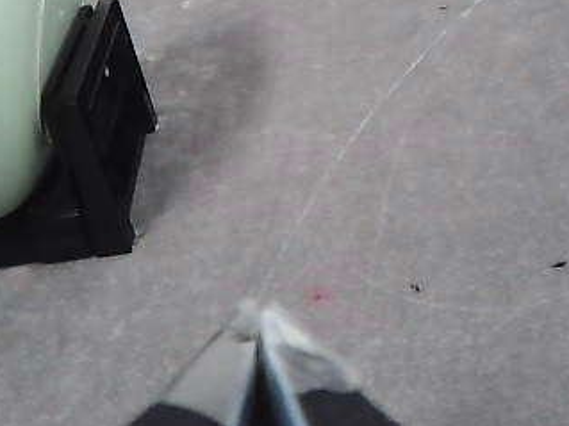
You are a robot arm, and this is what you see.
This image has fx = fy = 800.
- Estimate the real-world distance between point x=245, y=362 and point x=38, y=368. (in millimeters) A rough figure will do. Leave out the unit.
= 223
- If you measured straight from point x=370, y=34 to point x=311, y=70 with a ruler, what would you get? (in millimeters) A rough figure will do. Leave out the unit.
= 50
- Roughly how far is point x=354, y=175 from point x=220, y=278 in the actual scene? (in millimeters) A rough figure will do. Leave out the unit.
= 84
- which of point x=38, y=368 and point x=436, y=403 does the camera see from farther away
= point x=38, y=368
